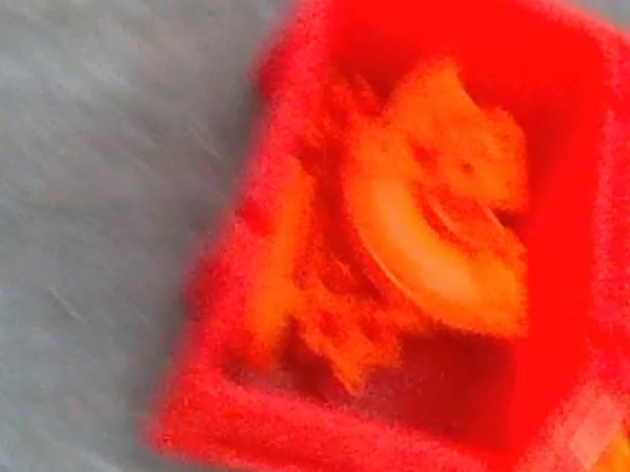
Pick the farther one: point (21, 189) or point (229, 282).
Of the pair point (21, 189) and point (229, 282), the one farther out is point (21, 189).
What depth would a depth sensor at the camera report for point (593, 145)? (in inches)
The distance from the camera to point (593, 145) is 11.7 inches.
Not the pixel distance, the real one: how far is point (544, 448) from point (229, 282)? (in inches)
The vector from point (544, 448) to point (229, 282) has a length of 4.3 inches.
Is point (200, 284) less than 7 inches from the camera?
No.
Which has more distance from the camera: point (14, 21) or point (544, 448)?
Checking point (544, 448) against point (14, 21), the farther from the camera turns out to be point (14, 21).
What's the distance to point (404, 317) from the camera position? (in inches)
Point (404, 317) has a depth from the camera of 11.9 inches.
